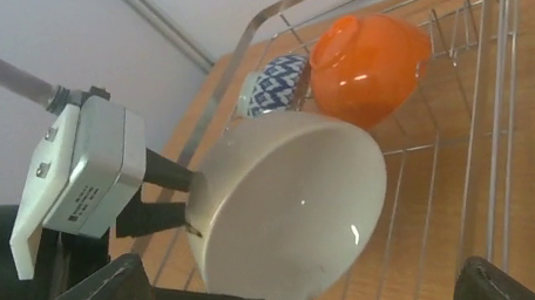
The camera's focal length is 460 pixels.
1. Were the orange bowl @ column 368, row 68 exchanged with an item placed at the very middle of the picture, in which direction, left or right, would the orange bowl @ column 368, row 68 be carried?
left
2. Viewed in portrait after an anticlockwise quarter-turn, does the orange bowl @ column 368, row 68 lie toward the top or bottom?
top
